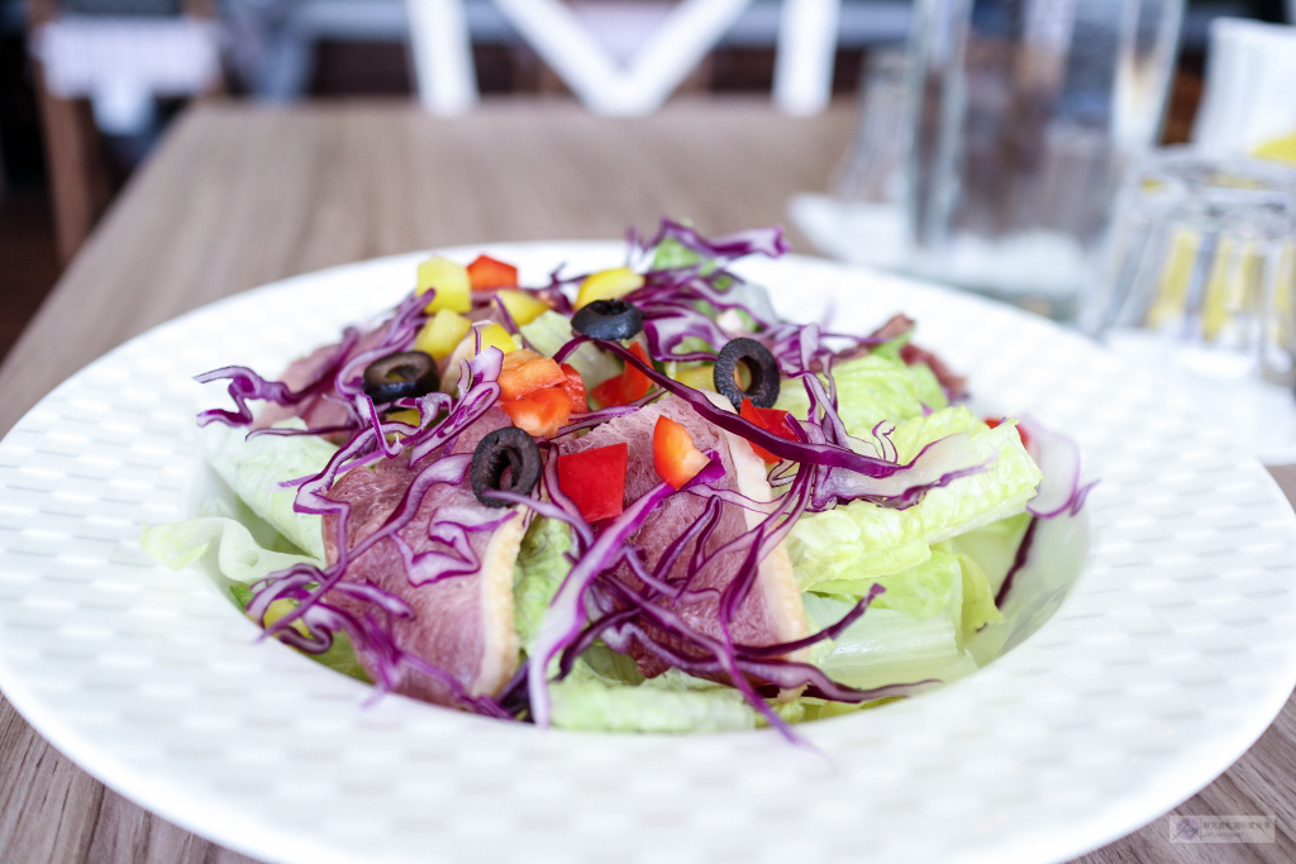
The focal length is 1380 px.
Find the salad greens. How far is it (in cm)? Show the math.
Position in the image: (667, 545)
Edges: (156, 526), (1076, 506)
Size in the image = √((1076 − 156)² + (526 − 506)²) = 920 px
Actual size ≈ 18.0 cm
Depth = focal length × actual size ÷ size in the image = 1380 × 18.0 ÷ 920 = 27.0 cm
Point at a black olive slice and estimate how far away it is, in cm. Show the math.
Position in the image: (503, 459)
Edges: (481, 501), (525, 433)
Size in the image = √((525 − 481)² + (501 − 433)²) = 81 px
Actual size ≈ 1.5 cm
Depth = focal length × actual size ÷ size in the image = 1380 × 1.5 ÷ 81 = 25.6 cm
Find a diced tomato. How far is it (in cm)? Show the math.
Position in the image: (595, 480)
Edges: (592, 521), (598, 447)
Size in the image = √((598 − 592)² + (521 − 447)²) = 74 px
Actual size ≈ 1.4 cm
Depth = focal length × actual size ÷ size in the image = 1380 × 1.4 ÷ 74 = 26.1 cm
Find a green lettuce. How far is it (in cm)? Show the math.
Position in the image: (925, 520)
Edges: (796, 574), (1021, 447)
Size in the image = √((1021 − 796)² + (574 − 447)²) = 258 px
Actual size ≈ 5.2 cm
Depth = focal length × actual size ÷ size in the image = 1380 × 5.2 ÷ 258 = 27.8 cm
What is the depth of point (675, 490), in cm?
25.9
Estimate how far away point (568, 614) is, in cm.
23.5
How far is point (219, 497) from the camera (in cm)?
30.7
